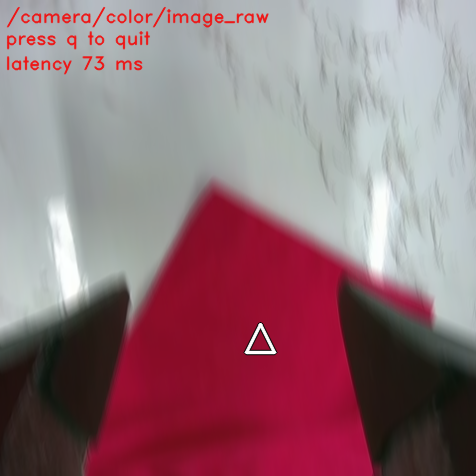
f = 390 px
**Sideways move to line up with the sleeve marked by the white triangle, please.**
16 mm right.

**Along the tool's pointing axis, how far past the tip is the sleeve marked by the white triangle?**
17 mm.

